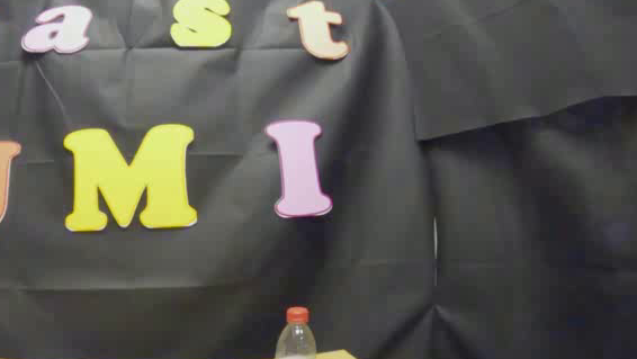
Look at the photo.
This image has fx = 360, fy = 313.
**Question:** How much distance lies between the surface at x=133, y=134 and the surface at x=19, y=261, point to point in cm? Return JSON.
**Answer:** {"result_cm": 51.3}

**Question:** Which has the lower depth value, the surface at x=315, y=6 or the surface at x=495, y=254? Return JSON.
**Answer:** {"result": "surface at x=495, y=254"}

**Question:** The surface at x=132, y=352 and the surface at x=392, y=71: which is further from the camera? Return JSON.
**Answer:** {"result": "surface at x=392, y=71"}

